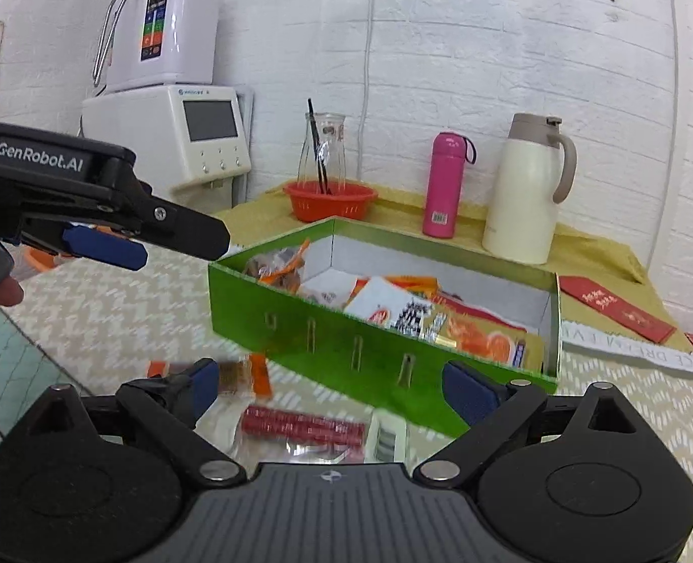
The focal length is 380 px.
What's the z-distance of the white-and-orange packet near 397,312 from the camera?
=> Looks like 266 mm.
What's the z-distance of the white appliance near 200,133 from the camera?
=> Looks like 714 mm.
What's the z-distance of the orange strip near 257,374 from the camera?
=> Looks like 277 mm.
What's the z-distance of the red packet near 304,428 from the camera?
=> Looks like 215 mm.
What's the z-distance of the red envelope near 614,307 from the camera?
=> Looks like 449 mm.
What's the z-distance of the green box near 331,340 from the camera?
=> Looks like 257 mm.
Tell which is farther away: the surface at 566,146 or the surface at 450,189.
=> That's the surface at 450,189.
